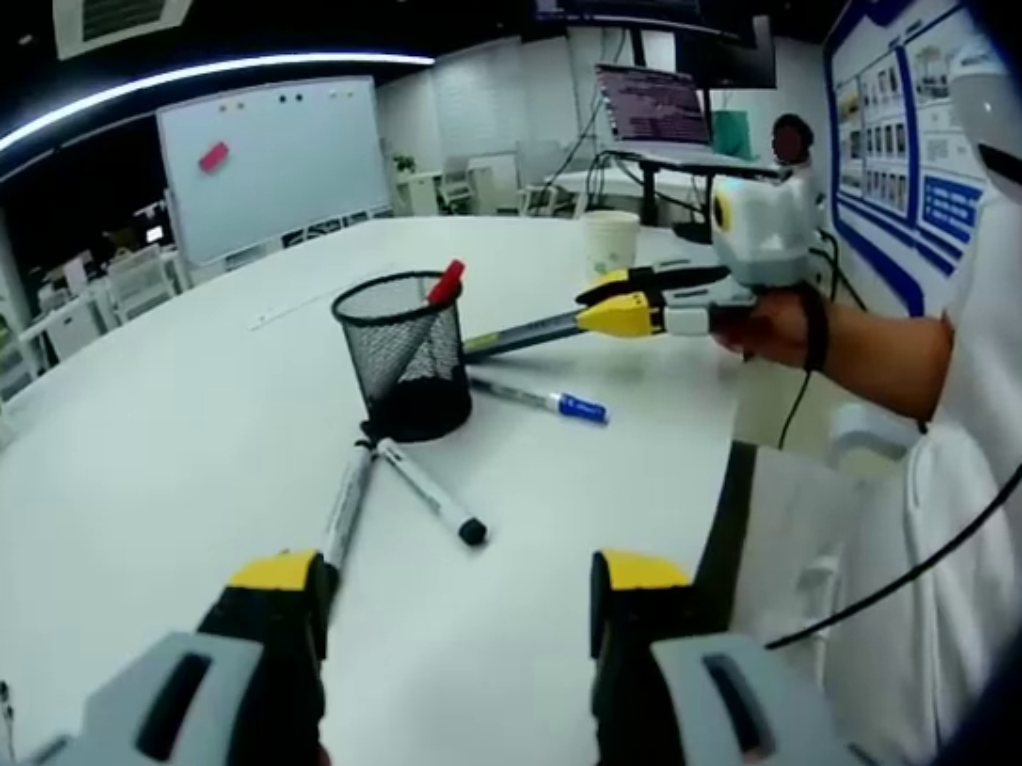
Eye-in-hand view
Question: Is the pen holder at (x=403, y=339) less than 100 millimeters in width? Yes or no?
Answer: Yes.

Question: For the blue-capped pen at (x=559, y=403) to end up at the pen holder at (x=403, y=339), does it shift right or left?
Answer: Left.

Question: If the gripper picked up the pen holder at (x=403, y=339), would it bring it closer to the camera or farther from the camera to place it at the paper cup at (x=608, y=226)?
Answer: Farther.

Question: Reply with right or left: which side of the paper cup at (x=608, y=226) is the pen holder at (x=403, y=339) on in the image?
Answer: Left.

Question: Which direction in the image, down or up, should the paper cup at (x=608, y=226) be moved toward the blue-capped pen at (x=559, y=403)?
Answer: Down.

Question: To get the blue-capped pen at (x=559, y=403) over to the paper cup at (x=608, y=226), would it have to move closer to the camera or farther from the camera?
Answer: Farther.

